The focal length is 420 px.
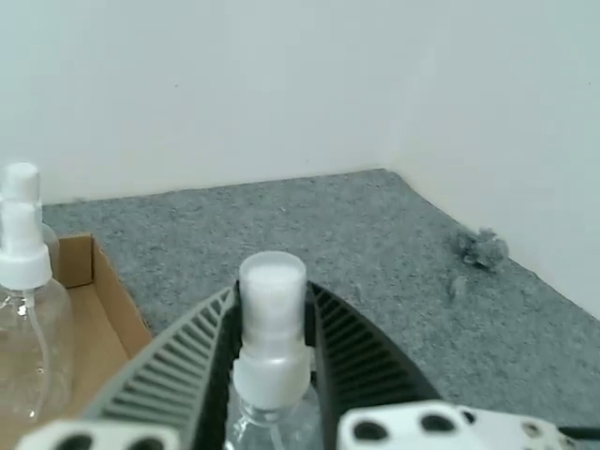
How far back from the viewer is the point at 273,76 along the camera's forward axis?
59.3cm

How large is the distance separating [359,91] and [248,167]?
221mm

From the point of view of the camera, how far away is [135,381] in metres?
0.085

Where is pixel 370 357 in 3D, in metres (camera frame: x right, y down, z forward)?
(0.016, 0.028, 0.093)

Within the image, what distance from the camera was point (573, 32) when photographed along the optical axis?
552 mm

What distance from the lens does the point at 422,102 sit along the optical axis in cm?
76.2

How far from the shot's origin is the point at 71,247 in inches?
15.81

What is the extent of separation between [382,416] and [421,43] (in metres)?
0.739

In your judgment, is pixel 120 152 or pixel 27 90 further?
pixel 120 152

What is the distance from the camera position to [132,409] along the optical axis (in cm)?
7.9

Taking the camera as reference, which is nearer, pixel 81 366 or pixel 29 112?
pixel 81 366

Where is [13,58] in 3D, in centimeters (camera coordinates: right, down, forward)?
(-27.5, -16.4, 40.8)

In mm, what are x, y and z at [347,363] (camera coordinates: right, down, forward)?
(11, 29, 92)

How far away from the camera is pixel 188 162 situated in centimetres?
59.4

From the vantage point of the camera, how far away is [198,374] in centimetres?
8.9

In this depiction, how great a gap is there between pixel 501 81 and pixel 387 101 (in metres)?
0.179

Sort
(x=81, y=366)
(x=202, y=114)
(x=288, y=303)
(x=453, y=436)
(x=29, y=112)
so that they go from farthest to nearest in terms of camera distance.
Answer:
1. (x=202, y=114)
2. (x=29, y=112)
3. (x=81, y=366)
4. (x=288, y=303)
5. (x=453, y=436)

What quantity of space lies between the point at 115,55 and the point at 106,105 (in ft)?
0.187

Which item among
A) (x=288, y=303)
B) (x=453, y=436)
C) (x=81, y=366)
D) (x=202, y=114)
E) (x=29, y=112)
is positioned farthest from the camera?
(x=202, y=114)

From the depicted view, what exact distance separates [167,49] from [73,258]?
261mm

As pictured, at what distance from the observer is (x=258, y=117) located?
0.619 m

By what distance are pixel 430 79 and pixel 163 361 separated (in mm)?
757

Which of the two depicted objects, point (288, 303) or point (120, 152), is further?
point (120, 152)
